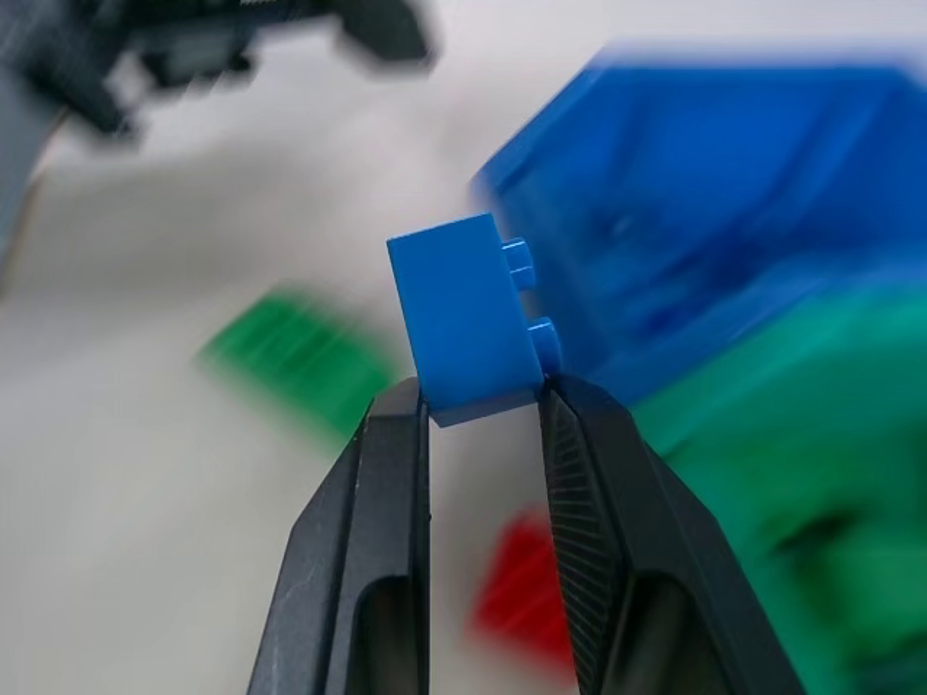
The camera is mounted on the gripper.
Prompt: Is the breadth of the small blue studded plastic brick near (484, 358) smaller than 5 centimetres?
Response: yes

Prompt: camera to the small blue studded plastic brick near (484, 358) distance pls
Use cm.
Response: 9.5

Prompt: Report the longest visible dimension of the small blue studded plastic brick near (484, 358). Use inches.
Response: 1.4

